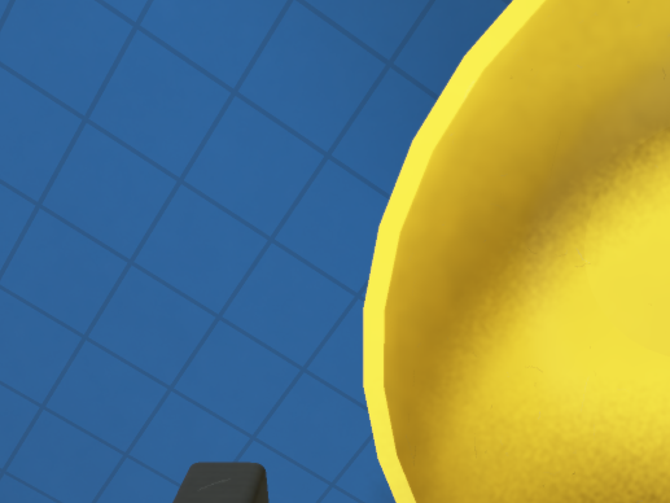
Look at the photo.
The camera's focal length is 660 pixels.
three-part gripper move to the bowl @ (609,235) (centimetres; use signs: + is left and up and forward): -3, +2, +6
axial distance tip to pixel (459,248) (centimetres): 5
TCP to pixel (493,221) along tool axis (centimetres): 5
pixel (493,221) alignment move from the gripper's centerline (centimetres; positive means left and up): -1, +2
